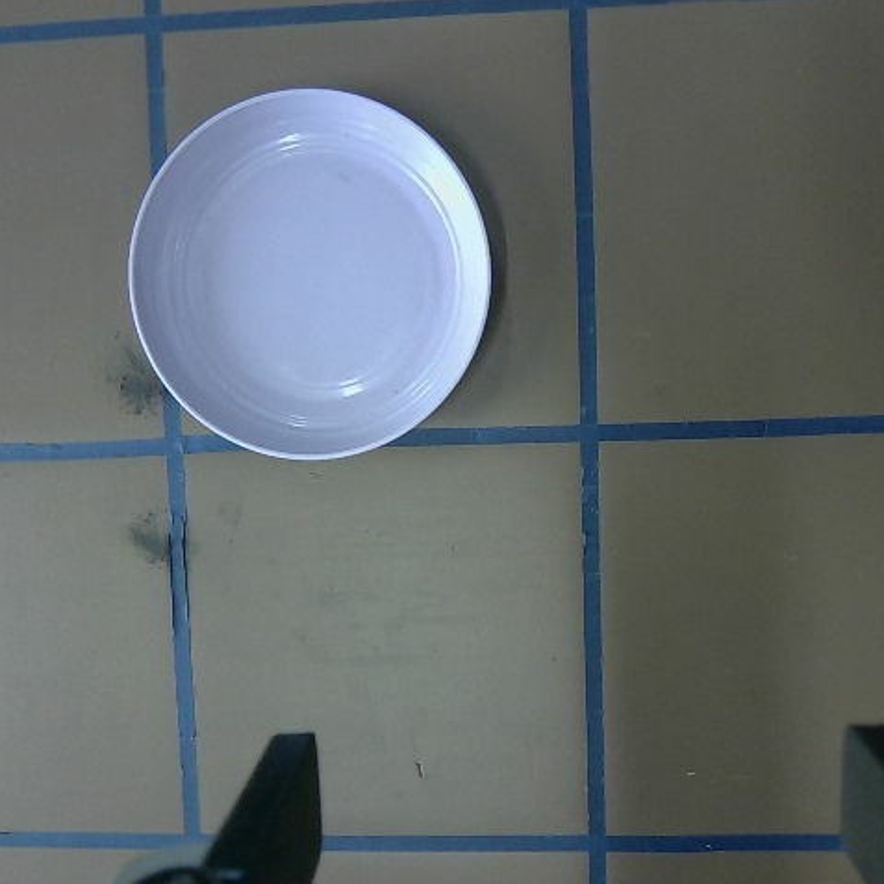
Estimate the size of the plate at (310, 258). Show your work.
Real span: about 19.8 cm
Edge pixels: (310, 89), (310, 458)
Apparent span = 458 - 89 = 369 px
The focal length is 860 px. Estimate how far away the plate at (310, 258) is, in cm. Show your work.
Distance from the camera = focal length * real span / apparent span = 860 * 19.8 / 369 = 46.1 cm
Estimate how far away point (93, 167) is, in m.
0.492
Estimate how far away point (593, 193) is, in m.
0.476
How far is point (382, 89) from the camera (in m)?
0.479
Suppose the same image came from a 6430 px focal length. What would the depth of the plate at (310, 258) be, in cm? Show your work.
Distance from the camera = focal length * real span / apparent span = 6430 * 19.8 / 369 = 345.0 cm
